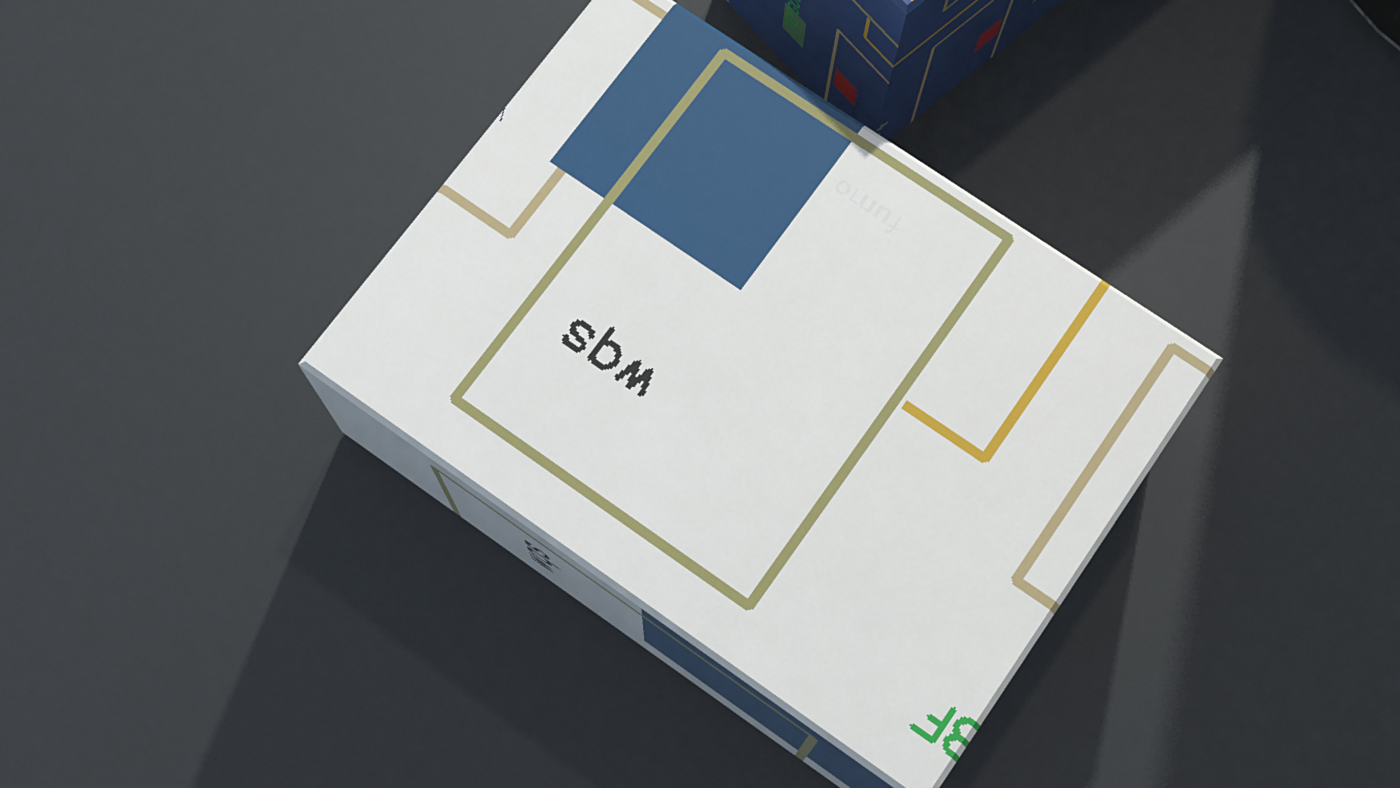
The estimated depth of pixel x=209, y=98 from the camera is 306 mm.
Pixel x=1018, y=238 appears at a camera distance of 261 mm.
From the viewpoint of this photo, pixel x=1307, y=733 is 280 mm away.
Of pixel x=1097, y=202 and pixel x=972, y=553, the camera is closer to pixel x=972, y=553.
